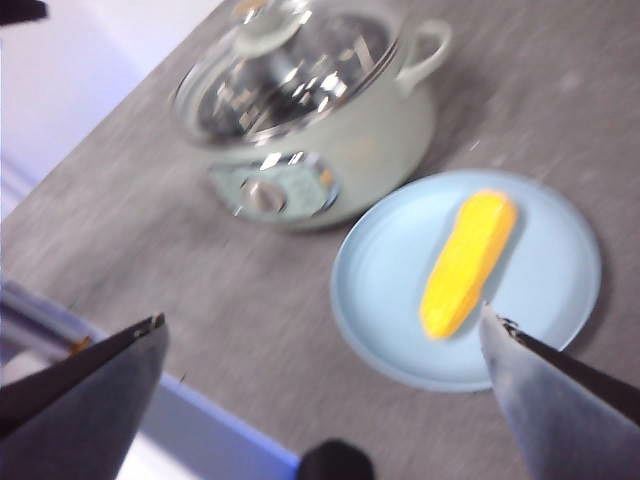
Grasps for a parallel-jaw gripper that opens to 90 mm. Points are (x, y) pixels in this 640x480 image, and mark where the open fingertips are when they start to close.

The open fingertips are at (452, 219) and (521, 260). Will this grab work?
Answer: Yes

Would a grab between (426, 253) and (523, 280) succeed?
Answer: Yes

